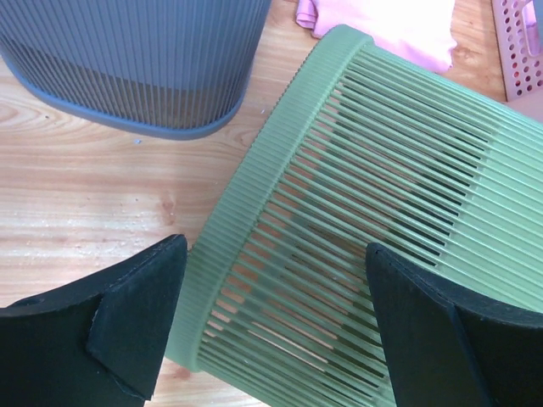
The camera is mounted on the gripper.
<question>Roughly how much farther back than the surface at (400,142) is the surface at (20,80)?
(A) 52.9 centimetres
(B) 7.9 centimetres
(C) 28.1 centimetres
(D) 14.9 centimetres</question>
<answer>(D) 14.9 centimetres</answer>
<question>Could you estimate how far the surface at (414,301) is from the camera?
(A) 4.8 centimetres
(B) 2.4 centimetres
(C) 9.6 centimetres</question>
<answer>(C) 9.6 centimetres</answer>
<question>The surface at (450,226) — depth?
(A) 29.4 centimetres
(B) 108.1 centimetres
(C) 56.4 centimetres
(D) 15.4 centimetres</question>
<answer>(D) 15.4 centimetres</answer>
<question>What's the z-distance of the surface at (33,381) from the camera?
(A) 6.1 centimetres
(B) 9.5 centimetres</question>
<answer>(A) 6.1 centimetres</answer>
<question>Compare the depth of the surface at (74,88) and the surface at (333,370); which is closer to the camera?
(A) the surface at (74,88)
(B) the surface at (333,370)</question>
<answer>(B) the surface at (333,370)</answer>
